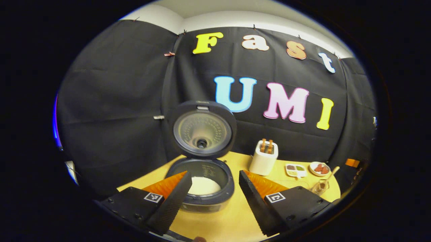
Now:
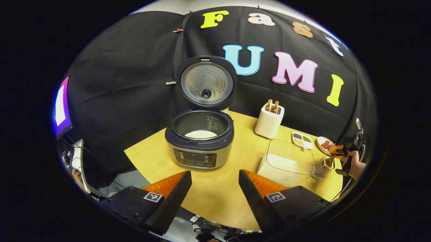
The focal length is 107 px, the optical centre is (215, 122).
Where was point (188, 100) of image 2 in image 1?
[181, 149]
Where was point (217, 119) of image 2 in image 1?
[213, 168]
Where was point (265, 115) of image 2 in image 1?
[260, 157]
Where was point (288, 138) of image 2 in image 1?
[282, 171]
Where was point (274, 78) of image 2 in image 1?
[265, 114]
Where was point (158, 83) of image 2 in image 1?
[145, 117]
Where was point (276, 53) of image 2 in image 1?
[268, 84]
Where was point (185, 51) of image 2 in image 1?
[175, 82]
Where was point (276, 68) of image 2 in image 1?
[268, 101]
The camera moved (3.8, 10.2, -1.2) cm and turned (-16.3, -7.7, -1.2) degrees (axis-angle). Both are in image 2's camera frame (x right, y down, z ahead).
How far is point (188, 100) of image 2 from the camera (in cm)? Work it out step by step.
Match in image 1: (181, 149)
Lens distortion: too large to triangulate
Estimated depth ~ 42.7 cm
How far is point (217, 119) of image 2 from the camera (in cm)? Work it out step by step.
Match in image 1: (213, 168)
Lens distortion: too large to triangulate
Estimated depth ~ 43.5 cm
